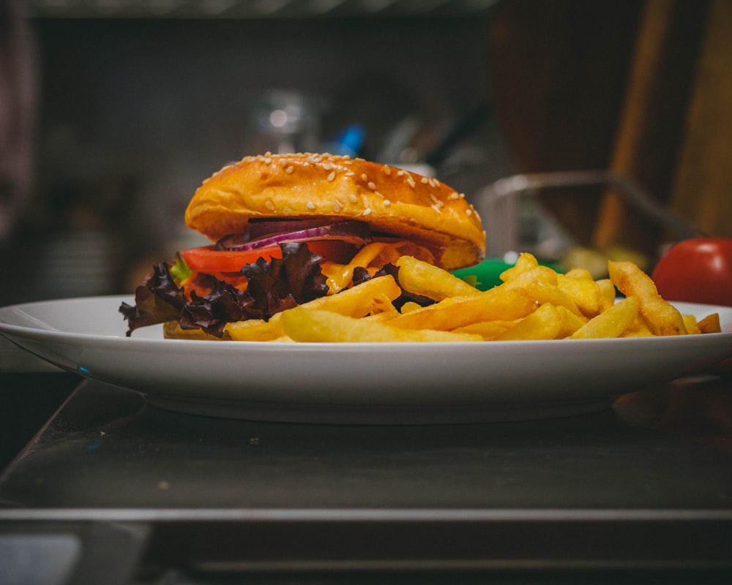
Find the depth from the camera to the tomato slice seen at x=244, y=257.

Around 46 cm

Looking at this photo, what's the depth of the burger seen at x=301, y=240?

Around 46 cm

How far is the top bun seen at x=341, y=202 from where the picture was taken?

Around 45 cm

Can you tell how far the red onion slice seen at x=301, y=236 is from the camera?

Around 46 cm

